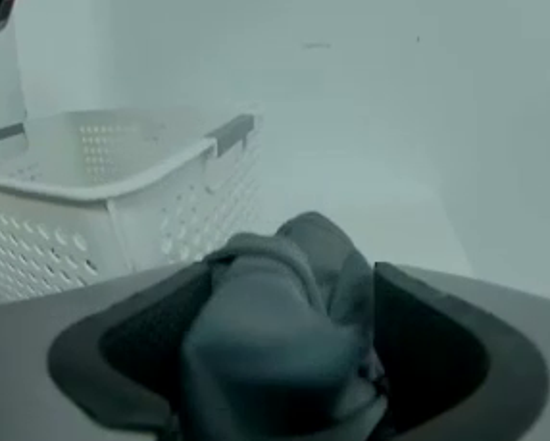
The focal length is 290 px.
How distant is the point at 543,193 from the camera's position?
1.387 ft

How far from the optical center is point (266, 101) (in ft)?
1.612

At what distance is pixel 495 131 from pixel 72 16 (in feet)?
3.004

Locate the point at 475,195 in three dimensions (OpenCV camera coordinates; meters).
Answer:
(0.362, -0.025, 0.466)

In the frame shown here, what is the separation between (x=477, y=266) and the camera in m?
0.540

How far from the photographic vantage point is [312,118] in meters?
0.483

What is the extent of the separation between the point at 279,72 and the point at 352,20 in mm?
155

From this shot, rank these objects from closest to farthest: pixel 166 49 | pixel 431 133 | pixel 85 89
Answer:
pixel 431 133, pixel 166 49, pixel 85 89

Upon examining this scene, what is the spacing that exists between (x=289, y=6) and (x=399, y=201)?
1.320ft

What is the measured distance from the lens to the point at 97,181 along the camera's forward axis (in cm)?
42.9

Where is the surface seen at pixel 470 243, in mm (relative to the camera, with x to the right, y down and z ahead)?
(377, 66, 518)

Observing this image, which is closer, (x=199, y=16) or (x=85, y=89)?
(x=199, y=16)

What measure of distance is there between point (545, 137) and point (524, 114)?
63 mm

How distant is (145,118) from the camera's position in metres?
0.347

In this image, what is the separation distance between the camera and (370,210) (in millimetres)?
545

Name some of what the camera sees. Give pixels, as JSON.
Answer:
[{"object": "basket", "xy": [93, 187]}]

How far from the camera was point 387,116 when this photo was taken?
44.2 cm

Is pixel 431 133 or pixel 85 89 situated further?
pixel 85 89
